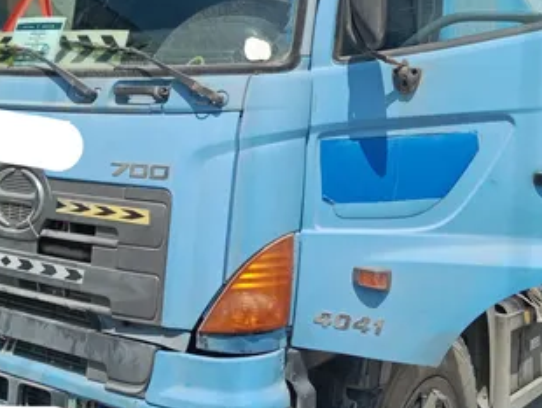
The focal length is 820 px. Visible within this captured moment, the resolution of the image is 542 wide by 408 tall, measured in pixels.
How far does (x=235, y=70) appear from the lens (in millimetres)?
2814

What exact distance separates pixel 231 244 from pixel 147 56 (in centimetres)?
76

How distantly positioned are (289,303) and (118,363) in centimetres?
60

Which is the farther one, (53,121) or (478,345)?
(478,345)

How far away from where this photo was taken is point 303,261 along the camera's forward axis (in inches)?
113

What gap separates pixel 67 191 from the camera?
2972 mm

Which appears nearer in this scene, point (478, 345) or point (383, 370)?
point (383, 370)

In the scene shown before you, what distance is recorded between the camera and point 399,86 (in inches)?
116

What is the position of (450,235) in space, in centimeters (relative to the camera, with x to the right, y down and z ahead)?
(66, 12, 302)

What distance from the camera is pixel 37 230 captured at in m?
3.02

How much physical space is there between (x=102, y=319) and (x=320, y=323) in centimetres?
75

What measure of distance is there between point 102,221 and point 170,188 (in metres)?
0.30

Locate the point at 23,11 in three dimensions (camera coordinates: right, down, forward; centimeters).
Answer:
(-104, -81, 348)

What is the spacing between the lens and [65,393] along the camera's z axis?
298cm

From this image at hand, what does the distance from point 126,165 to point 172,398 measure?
0.79 m

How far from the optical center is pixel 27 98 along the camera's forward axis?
318 centimetres

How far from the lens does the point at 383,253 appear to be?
116 inches

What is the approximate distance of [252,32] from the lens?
292 centimetres

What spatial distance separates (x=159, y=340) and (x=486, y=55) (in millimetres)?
1591

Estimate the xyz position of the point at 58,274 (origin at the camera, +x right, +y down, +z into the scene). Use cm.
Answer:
(-75, 24, 298)
